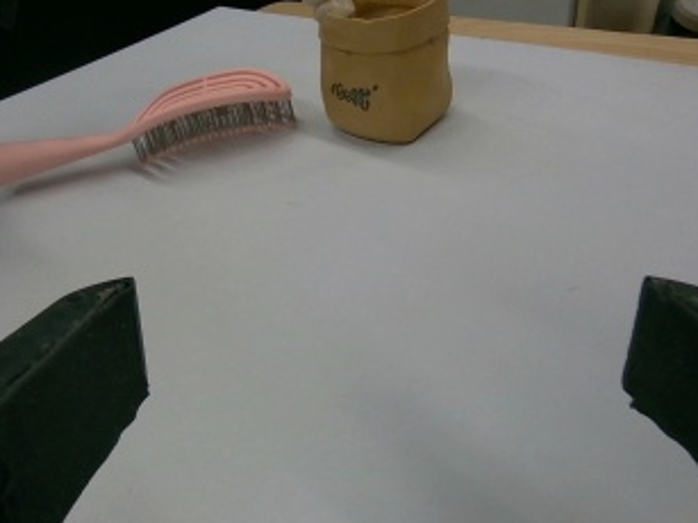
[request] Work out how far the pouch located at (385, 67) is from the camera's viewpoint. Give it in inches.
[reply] 11.0 inches
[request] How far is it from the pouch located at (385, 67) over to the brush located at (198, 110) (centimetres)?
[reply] 14.0 centimetres
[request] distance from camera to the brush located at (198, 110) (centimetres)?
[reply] 34.2 centimetres
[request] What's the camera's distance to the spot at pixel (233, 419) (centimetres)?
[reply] 18.5 centimetres
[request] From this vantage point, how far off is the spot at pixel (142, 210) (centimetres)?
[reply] 30.8 centimetres
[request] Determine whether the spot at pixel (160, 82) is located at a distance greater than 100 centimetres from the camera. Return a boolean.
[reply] False
